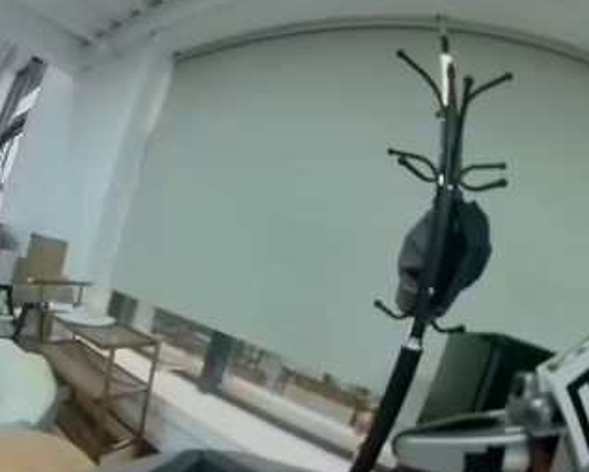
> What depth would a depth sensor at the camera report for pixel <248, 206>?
1.37 m.
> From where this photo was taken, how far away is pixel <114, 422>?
0.91 m.
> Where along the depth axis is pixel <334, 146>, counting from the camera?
1.33 m.
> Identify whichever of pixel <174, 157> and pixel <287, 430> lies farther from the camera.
Pixel <174, 157>.
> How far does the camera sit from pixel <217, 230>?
1.39 m.
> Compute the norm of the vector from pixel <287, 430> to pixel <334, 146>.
1.29 m.
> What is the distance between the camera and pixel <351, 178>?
1.28 m.
